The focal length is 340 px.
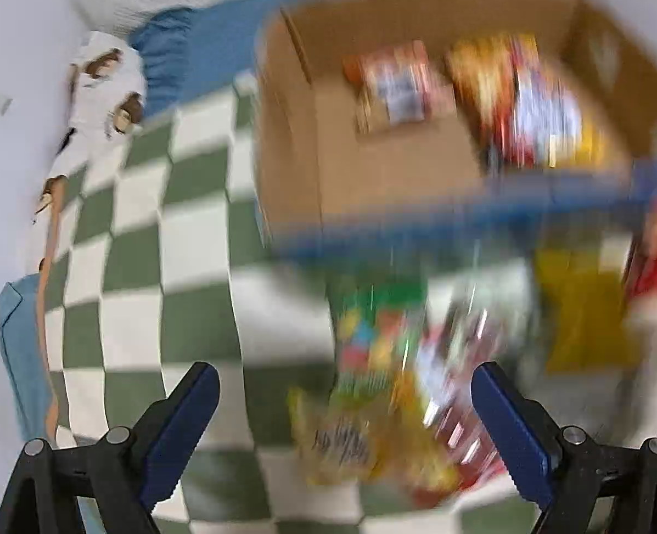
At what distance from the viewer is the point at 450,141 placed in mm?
268

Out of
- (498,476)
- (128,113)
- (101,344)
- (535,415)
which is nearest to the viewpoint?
(535,415)

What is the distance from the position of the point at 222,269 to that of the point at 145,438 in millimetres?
216

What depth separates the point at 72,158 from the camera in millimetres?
798

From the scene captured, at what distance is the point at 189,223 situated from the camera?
0.297 meters

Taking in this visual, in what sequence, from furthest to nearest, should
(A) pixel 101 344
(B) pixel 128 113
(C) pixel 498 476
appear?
1. (B) pixel 128 113
2. (A) pixel 101 344
3. (C) pixel 498 476

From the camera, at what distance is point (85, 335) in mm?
284

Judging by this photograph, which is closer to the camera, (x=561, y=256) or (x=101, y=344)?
(x=561, y=256)

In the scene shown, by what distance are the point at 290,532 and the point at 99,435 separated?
0.686ft

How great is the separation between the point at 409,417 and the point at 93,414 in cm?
30.4

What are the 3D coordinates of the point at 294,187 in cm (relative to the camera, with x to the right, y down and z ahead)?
(-2.2, -5.1, 21.4)

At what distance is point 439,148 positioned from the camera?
0.879 ft

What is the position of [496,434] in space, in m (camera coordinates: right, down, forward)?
(0.051, 0.052, 0.085)

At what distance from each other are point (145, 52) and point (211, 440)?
4.585ft

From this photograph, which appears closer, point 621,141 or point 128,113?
point 621,141

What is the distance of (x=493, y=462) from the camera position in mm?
204

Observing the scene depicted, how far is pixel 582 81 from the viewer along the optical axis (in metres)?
0.253

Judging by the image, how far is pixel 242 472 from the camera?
0.234 metres

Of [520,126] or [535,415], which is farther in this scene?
[520,126]

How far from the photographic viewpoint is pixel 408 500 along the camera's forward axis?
0.693 ft

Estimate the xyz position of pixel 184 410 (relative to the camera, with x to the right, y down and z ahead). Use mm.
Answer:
(-42, 42, 86)

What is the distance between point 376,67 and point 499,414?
0.288 m

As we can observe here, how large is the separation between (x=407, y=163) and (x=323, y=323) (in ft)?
0.484
